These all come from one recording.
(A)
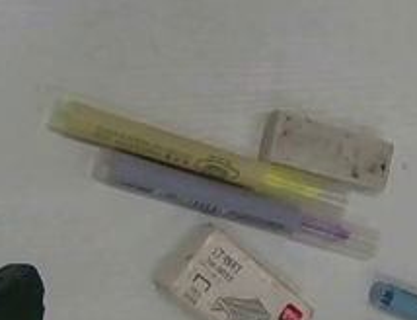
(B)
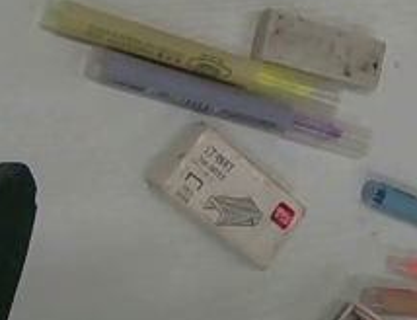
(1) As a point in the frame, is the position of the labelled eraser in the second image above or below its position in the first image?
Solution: above
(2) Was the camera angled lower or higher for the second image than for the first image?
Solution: lower
